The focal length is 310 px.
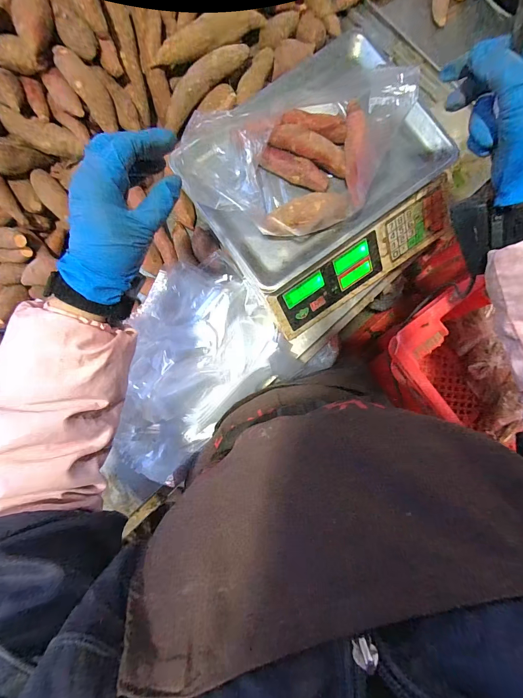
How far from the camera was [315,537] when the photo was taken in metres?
0.174

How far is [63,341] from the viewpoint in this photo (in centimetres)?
23.3

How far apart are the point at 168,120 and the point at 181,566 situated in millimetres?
554

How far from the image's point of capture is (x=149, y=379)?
446 millimetres

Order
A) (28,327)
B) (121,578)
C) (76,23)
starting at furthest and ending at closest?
(76,23) → (28,327) → (121,578)

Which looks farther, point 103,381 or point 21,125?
point 21,125

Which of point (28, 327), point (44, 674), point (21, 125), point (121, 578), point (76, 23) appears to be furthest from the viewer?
point (21, 125)

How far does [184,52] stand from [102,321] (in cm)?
42.6

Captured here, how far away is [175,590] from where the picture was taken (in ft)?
0.563

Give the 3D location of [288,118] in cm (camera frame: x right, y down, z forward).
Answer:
(3.6, -30.2, 41.2)

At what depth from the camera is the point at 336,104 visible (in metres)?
0.409

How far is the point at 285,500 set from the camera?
0.639ft

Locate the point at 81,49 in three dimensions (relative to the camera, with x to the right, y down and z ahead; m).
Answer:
(-0.220, -0.365, 0.383)

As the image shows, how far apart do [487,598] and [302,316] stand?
15.90 inches

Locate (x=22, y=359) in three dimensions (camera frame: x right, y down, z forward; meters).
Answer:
(-0.175, 0.007, 0.231)

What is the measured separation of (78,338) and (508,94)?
0.363 m

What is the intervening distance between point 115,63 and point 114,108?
0.164 feet

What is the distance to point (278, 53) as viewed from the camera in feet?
1.690

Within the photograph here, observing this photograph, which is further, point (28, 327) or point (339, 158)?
point (339, 158)

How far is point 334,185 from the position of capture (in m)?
0.441

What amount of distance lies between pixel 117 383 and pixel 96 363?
3.1cm

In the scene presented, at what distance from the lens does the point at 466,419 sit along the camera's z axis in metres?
0.744
